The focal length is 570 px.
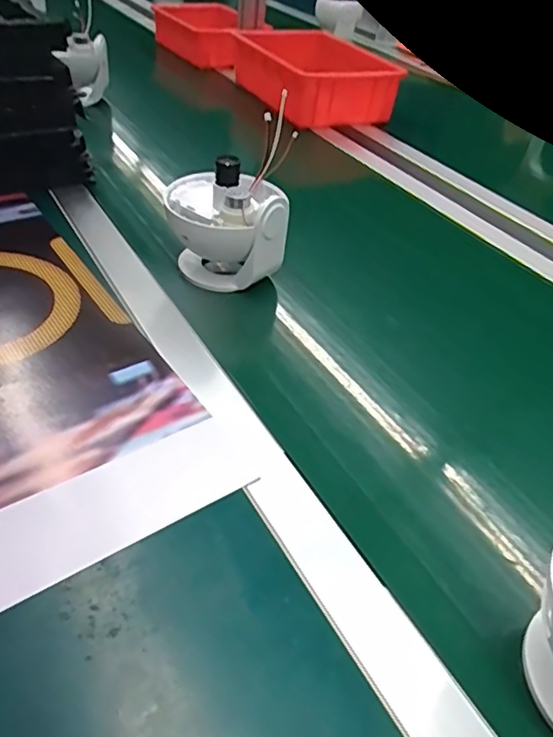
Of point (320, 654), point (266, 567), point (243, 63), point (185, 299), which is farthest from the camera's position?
point (243, 63)

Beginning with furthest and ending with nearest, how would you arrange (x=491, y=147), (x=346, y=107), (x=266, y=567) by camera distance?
(x=491, y=147) → (x=346, y=107) → (x=266, y=567)

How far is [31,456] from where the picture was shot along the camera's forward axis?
1.253 ft

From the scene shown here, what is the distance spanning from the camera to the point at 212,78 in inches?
44.72

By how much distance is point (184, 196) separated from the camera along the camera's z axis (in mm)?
564

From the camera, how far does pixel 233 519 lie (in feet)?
1.184

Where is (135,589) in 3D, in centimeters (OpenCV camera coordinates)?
(-8.0, 12.5, 32.1)

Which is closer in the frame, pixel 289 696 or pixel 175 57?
pixel 289 696

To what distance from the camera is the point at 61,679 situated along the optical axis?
0.930 feet

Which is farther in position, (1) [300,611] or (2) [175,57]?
(2) [175,57]

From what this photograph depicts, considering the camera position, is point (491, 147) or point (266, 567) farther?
point (491, 147)

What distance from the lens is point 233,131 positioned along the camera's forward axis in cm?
113.2

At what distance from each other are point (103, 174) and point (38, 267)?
0.222m

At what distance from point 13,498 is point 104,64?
0.803 meters

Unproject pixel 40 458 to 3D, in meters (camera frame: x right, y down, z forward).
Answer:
(-0.159, 0.060, 0.382)

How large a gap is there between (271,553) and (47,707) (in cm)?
13.9

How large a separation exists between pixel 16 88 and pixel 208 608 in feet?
1.852

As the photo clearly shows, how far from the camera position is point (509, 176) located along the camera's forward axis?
157.7 centimetres

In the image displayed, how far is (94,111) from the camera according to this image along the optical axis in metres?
0.907

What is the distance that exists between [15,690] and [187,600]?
9.2cm

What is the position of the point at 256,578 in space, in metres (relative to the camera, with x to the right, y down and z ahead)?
(-0.012, 0.123, 0.333)

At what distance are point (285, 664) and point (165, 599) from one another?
0.075 m

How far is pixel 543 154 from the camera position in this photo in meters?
1.279
